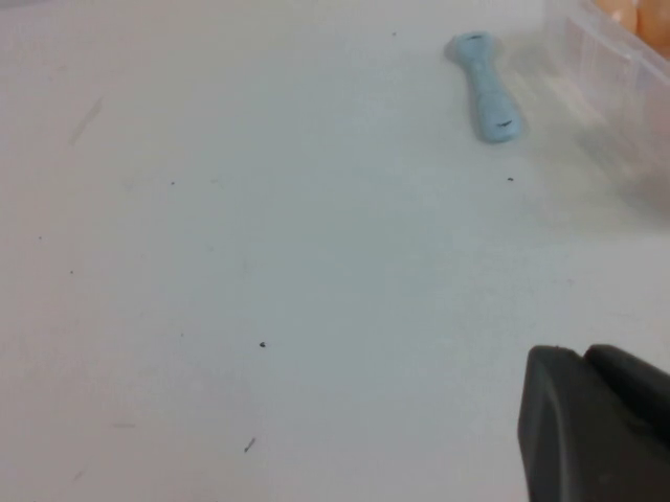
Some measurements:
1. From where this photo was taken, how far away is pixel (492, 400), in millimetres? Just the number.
262
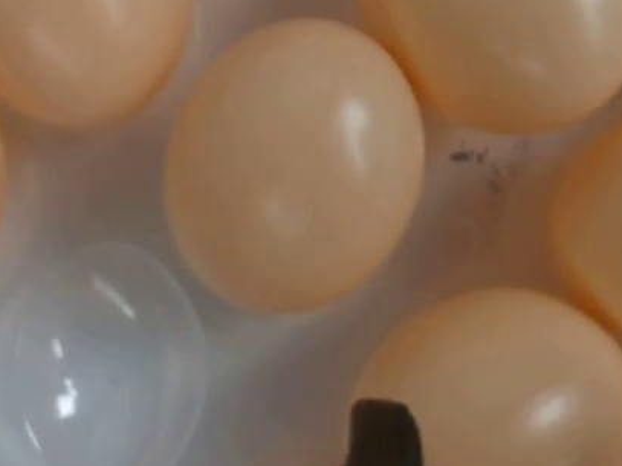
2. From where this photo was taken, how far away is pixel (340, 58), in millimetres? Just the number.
152
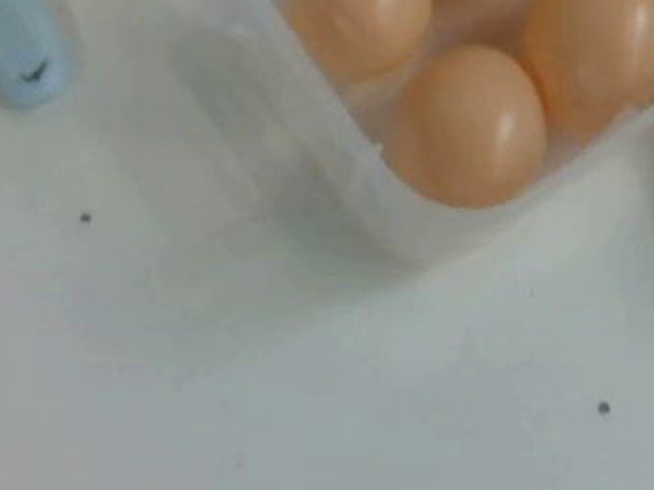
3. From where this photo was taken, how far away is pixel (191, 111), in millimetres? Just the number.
371
